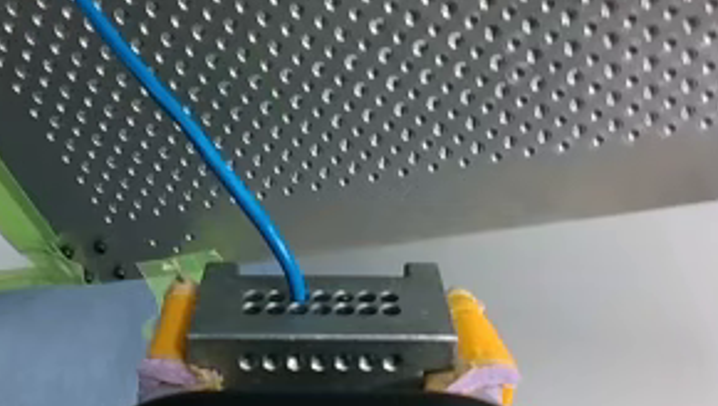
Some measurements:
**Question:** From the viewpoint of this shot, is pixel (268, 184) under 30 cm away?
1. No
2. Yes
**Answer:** 1.

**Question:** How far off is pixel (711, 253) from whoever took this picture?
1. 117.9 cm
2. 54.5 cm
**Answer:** 2.

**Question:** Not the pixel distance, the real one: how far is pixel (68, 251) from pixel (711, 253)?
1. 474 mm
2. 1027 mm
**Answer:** 1.

